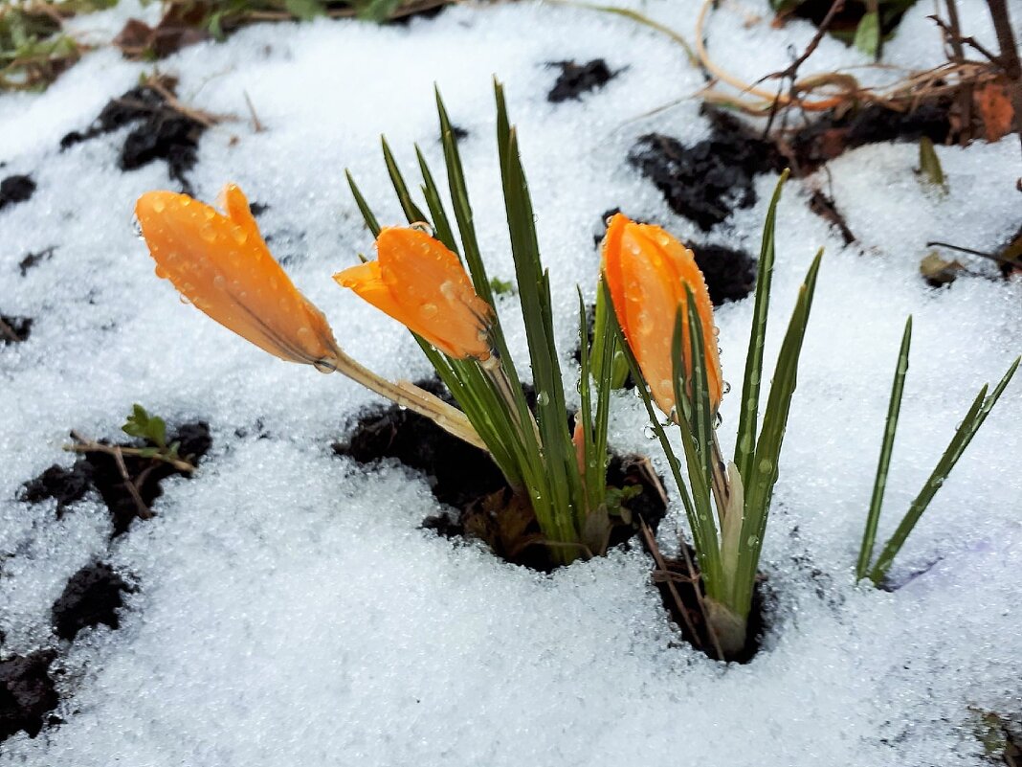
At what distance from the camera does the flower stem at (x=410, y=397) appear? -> 251 millimetres.
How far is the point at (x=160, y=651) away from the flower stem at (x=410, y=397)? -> 84 millimetres.
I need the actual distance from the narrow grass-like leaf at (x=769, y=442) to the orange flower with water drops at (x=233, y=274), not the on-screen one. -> 100 millimetres.
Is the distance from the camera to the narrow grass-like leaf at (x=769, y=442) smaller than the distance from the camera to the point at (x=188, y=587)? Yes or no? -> Yes.
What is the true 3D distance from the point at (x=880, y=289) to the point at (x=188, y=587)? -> 187 millimetres.
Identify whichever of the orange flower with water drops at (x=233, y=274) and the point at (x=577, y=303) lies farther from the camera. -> The point at (x=577, y=303).
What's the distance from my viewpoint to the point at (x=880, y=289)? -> 314 millimetres.
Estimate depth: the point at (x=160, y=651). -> 274 millimetres.
